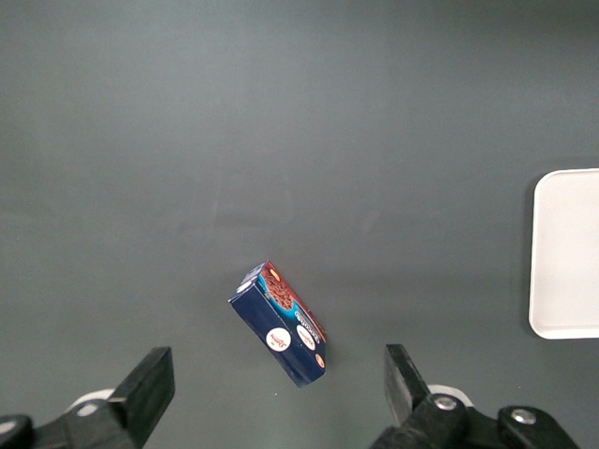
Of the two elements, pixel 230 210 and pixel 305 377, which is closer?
pixel 305 377

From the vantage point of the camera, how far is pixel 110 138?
1.791ft

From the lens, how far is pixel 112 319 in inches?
23.64

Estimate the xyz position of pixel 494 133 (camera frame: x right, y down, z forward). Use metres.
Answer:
(0.286, -0.143, 0.536)

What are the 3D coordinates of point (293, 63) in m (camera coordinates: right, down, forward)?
(-0.013, -0.239, 0.520)

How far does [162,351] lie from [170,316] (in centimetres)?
49.6

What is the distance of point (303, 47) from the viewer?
516 mm

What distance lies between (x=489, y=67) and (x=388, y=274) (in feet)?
1.101

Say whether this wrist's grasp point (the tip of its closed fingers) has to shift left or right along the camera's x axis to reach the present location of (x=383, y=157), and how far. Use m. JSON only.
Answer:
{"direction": "right", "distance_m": 0.133}

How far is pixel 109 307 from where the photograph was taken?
597mm

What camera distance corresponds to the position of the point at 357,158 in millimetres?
545

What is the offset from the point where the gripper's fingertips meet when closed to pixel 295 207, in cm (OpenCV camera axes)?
(0.2, -8.7, 40.0)

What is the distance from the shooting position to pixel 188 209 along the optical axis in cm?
56.5

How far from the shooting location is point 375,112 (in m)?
0.531

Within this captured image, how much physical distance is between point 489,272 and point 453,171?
0.173 m

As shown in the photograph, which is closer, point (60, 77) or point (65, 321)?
point (60, 77)

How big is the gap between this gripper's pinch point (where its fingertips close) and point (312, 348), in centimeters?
31.8

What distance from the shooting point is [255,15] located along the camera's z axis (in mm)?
510

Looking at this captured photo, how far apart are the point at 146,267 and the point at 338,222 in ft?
1.040

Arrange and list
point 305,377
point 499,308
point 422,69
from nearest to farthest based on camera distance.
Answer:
point 305,377, point 422,69, point 499,308

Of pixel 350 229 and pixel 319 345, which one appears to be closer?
pixel 319 345

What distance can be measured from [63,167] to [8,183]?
9.0cm

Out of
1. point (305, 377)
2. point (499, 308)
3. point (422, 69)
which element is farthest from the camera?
point (499, 308)

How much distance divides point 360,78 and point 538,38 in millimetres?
254

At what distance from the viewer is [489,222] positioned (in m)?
0.560

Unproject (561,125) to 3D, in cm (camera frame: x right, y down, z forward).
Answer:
(38.1, -15.3, 53.1)

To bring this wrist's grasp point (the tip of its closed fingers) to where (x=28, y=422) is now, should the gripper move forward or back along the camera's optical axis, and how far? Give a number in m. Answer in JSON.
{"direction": "back", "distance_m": 0.056}
